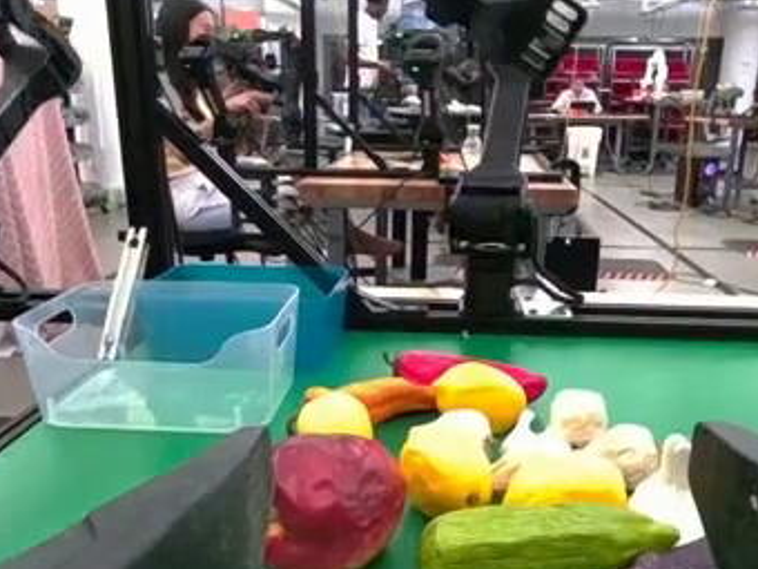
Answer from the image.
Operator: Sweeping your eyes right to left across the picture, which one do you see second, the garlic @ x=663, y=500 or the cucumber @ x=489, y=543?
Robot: The cucumber
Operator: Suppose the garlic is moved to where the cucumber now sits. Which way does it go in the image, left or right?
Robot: Left
